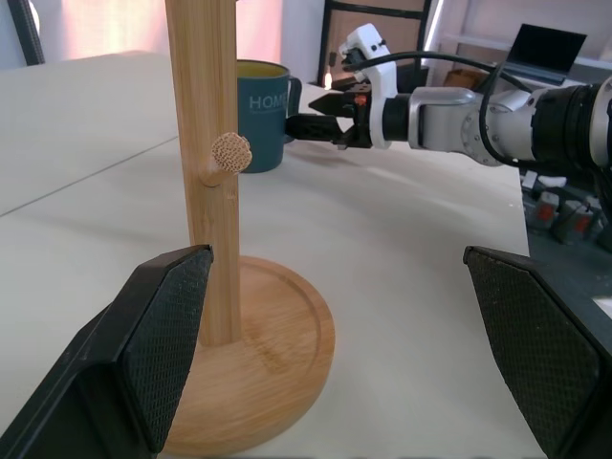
distance to the spot at pixel (40,194) minus distance to the spot at pixel (580,367)	26.2 cm
depth at the spot at pixel (271,399)	18.0 cm
the spot at pixel (105,253) vs the spot at pixel (85,191) closest	The spot at pixel (105,253)
point-to-point distance the spot at pixel (271,399)–the spot at pixel (10,210)	26.8 cm
dist the spot at pixel (85,191) to the spot at pixel (512,91)	38.5 cm
the spot at pixel (512,91) depth estimate	32.6 cm
lens-to-spot at pixel (10,210) distance	29.9 cm
